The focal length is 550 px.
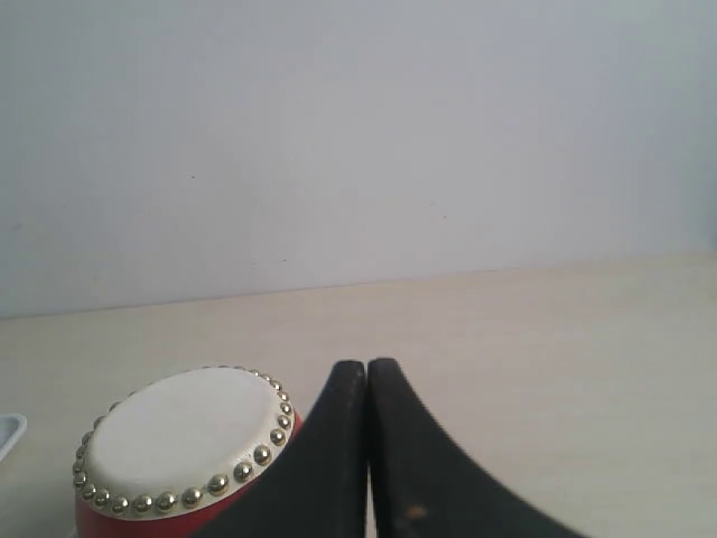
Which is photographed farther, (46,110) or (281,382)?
(46,110)

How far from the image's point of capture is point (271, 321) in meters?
0.649

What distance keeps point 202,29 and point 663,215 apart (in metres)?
0.594

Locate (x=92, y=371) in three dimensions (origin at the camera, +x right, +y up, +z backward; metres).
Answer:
(-0.275, -0.130, -0.580)

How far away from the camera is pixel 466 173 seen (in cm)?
67.2

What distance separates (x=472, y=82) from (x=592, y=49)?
134 millimetres

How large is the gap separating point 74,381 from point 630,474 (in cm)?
50.8

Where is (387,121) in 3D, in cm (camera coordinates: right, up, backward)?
(3.5, 14.6, -64.4)

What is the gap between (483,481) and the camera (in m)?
0.072

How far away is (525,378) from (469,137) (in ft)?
0.959

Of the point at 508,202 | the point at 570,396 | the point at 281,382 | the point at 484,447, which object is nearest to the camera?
the point at 484,447

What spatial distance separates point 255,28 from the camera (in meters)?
0.601

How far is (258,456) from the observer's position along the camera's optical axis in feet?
0.966

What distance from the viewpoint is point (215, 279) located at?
724 mm

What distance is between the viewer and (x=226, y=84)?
624 mm

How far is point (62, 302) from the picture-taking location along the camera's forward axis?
2.404 ft

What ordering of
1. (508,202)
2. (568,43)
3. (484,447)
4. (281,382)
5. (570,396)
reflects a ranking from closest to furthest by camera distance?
(484,447), (570,396), (281,382), (568,43), (508,202)

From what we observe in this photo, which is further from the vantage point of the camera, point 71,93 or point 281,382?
point 71,93

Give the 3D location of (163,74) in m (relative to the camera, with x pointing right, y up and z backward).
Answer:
(-0.215, 0.191, -0.618)

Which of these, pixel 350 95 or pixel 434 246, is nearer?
pixel 350 95

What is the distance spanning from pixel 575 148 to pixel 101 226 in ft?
1.922

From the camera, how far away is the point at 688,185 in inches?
26.94

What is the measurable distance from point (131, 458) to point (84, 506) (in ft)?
0.104
